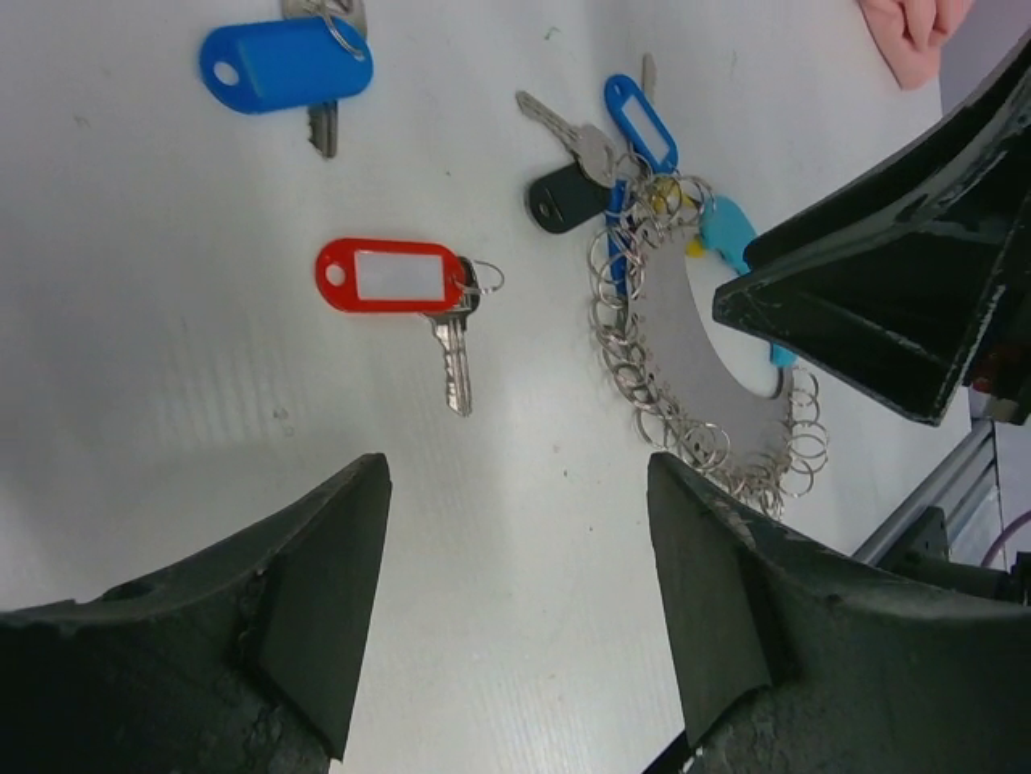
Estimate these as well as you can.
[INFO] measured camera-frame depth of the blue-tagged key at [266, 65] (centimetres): 16.6
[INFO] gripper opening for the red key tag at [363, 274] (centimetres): 2.2
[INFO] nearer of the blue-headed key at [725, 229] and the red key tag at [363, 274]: red key tag
